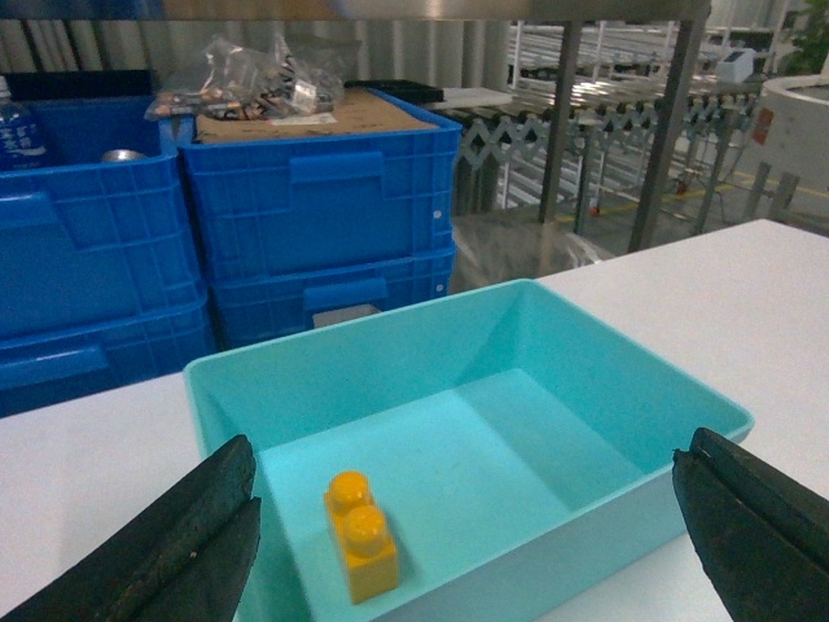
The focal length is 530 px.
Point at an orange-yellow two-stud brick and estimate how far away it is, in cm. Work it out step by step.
Location: (360, 551)
Endpoints: (346, 472), (379, 593)
Size in the image = √((379 − 346)² + (593 − 472)²) = 125 px
True size ≈ 7.5 cm
Depth = focal length × true size / size in the image = 530 × 7.5 / 125 = 31.8 cm
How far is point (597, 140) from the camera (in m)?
1.92
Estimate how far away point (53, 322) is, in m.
0.51
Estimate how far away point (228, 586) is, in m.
0.09
